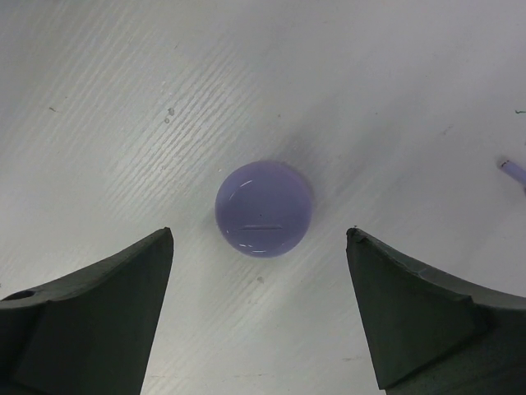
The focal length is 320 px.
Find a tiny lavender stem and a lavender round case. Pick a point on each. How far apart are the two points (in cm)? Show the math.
Tiny lavender stem: pixel (512, 169), depth ~ 15.6 cm
Lavender round case: pixel (264, 207), depth ~ 15.8 cm
Difference in the image plane ~ 12.4 cm
Depth difference = 15.8 - 15.6 = 0.2 cm
Total distance = sqrt(difference in the image plane**2 + depth difference**2) = sqrt(12.4**2 + 0.2**2) = 12.4 cm
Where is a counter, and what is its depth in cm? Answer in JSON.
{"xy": [124, 99], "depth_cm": 16.9}
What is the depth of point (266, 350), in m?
0.193
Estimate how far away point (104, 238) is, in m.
0.187
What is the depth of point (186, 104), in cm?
16.7
